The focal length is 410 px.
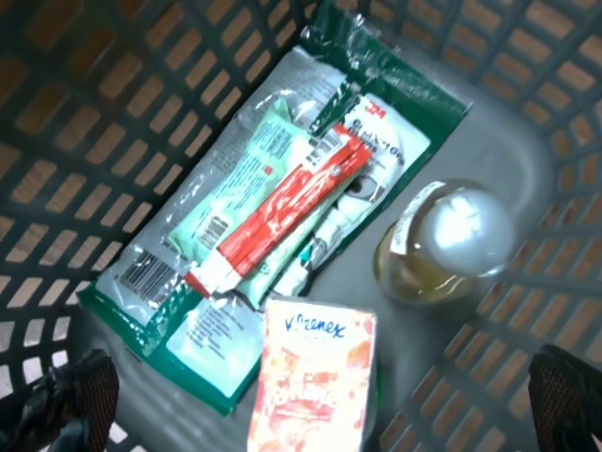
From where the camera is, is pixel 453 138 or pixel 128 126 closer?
pixel 128 126

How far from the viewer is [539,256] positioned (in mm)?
241

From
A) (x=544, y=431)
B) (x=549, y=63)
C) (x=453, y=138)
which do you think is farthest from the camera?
(x=453, y=138)

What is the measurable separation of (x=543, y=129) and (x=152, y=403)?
345 mm

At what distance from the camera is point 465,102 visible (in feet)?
0.975

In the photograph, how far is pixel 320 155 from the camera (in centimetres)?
27.6

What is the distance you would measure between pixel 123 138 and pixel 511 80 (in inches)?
9.90

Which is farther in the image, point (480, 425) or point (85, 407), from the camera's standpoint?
point (480, 425)

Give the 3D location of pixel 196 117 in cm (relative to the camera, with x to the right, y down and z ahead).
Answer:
(-7.3, -7.6, 28.9)

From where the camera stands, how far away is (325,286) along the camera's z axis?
29.7cm

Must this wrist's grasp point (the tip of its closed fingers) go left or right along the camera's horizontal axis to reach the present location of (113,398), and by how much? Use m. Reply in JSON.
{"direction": "left", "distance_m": 0.046}

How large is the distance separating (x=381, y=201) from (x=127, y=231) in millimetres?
190

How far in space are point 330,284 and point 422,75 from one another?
0.170 metres

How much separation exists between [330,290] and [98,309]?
172mm

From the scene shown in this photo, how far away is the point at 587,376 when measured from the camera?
7.3 cm

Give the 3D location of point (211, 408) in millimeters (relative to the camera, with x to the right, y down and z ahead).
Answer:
(-66, 134, 302)

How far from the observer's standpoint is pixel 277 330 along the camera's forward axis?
183 mm

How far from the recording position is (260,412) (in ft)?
0.579

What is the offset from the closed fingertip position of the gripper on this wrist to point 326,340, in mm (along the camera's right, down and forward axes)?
(7, 16, 83)

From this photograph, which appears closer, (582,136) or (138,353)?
(582,136)

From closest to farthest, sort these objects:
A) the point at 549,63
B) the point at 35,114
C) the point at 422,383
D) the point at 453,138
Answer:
the point at 35,114
the point at 549,63
the point at 422,383
the point at 453,138

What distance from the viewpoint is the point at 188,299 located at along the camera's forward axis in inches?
11.80

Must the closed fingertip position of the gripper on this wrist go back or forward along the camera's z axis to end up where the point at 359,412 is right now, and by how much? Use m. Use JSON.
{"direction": "forward", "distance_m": 0.076}

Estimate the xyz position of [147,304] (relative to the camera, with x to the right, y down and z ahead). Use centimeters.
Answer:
(-11.2, 5.7, 30.4)

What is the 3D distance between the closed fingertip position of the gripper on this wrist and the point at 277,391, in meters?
0.091

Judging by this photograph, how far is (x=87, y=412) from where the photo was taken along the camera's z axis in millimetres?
82

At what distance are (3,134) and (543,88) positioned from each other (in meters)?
0.299
